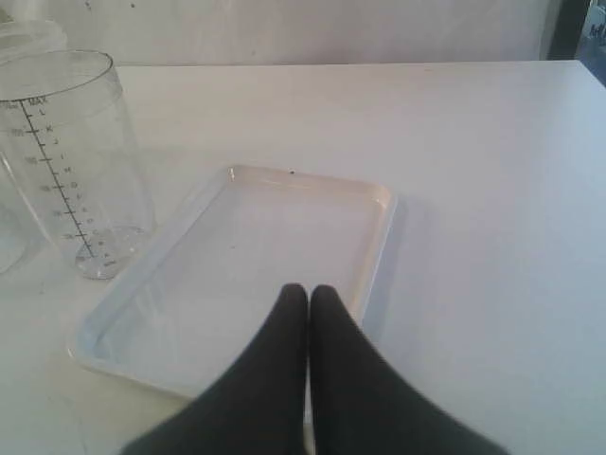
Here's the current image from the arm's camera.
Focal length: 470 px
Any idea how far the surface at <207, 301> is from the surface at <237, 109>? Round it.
The surface at <237, 109> lies at a distance from the surface at <207, 301> of about 12 inches.
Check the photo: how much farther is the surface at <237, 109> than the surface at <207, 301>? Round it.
How much farther the surface at <237, 109> is than the surface at <207, 301> from the camera: 10 inches.
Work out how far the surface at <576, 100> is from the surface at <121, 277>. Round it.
The direct distance between the surface at <576, 100> and the surface at <121, 277> works out to 19 inches.
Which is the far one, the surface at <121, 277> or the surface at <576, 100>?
Depth comparison of the surface at <121, 277> and the surface at <576, 100>: the farther is the surface at <576, 100>.
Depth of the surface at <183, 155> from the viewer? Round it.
The estimated depth of the surface at <183, 155> from the camera is 19 inches.
